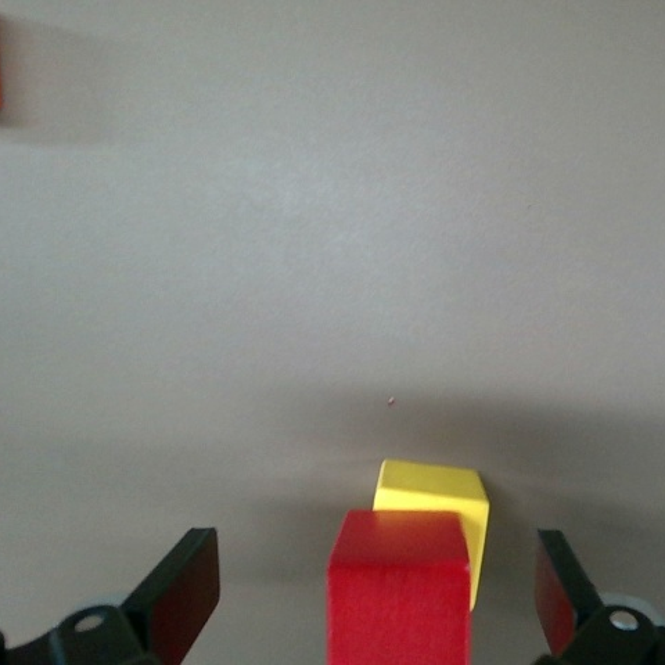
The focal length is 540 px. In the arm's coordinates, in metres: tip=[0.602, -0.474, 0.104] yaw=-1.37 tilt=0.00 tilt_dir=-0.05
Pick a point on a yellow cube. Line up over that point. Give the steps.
Yellow cube: at (441, 503)
Going straight down, the gripper lands at: (392, 439)
Gap right in the picture ≈ 0.022 m
Gap up in the picture ≈ -0.016 m
Picture right, in the arm's axes = (cos(yaw), sin(yaw)) = (cos(-1.37), sin(-1.37)) = (0.199, -0.980)
Picture up, in the arm's axes = (-sin(yaw), cos(yaw)) = (0.980, 0.199)
Move = gap right × picture right + gap up × picture up = 0.022 × (0.199, -0.980) + (-0.016) × (0.980, 0.199) = (-0.011, -0.025) m
Goal = tip + move = (0.602, -0.474) + (-0.011, -0.025) = (0.591, -0.499) m
Length of the move = √((-0.011)² + (-0.025)²) = 0.027 m
Lined up before the move (within 0.02 m)? 0.027 ≥ 0.02, so no
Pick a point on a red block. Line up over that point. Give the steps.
Red block: at (395, 589)
Going straight down, the gripper lands at: (392, 439)
Gap right in the picture ≈ 0.004 m
Gap up in the picture ≈ -0.026 m
Picture right, in the arm's axes = (cos(yaw), sin(yaw)) = (cos(-1.37), sin(-1.37)) = (0.199, -0.980)
Picture up, in the arm's axes = (-sin(yaw), cos(yaw)) = (0.980, 0.199)
Move = gap right × picture right + gap up × picture up = 0.004 × (0.199, -0.980) + (-0.026) × (0.980, 0.199) = (-0.025, -0.009) m
Goal = tip + move = (0.602, -0.474) + (-0.025, -0.009) = (0.577, -0.483) m
Length of the move = √((-0.025)² + (-0.009)²) = 0.027 m
Lined up before the move (within 0.02 m)? 0.027 ≥ 0.02, so no
